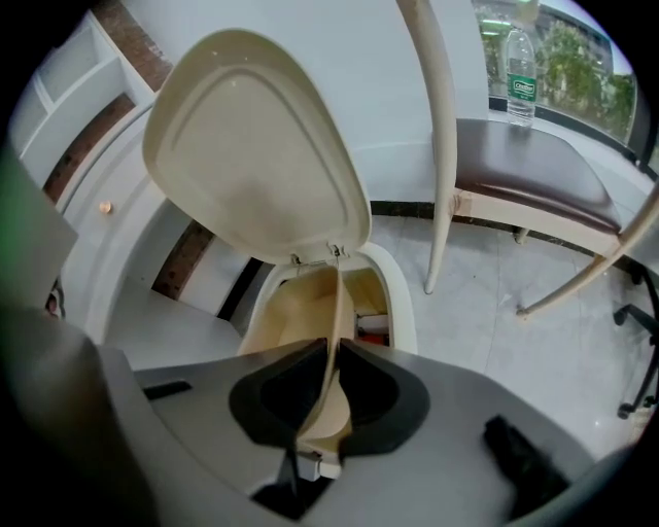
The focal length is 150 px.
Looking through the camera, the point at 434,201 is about 0.55 metres away.
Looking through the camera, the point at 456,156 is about 0.14 metres away.
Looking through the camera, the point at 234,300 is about 0.86 metres away.
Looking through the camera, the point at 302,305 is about 0.19 metres away.
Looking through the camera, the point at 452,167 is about 0.14 metres away.
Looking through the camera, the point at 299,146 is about 0.10 metres away.
